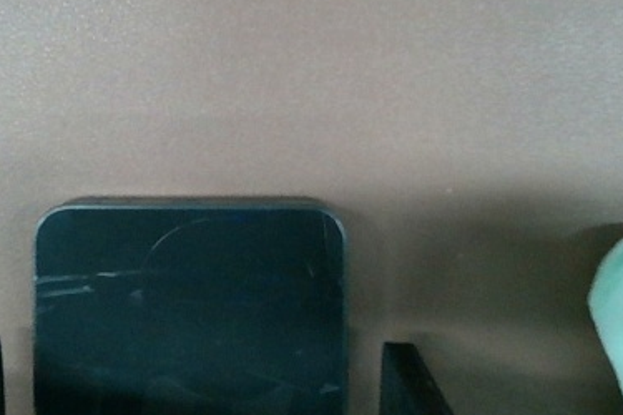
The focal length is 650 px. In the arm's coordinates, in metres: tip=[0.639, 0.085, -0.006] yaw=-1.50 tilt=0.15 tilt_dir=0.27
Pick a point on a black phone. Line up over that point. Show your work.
Black phone: pixel (188, 356)
Where the gripper would land: (197, 357)
Error right in the picture ≈ -0.001 m
Error up in the picture ≈ 0.005 m
Picture right, in the arm's axes = (cos(yaw), sin(yaw)) = (cos(-1.50), sin(-1.50)) = (0.071, -0.997)
Picture up, in the arm's axes = (-sin(yaw), cos(yaw)) = (0.997, 0.071)
Move = error right × picture right + error up × picture up = -0.001 × (0.071, -0.997) + 0.005 × (0.997, 0.071) = (0.005, 0.001) m
Goal = tip + move = (0.639, 0.085) + (0.005, 0.001) = (0.644, 0.086) m
Distance to move = √(0.005² + 0.001²) = 0.005 m
Lined up to begin with (within 0.02 m)? 0.005 < 0.02, so yes
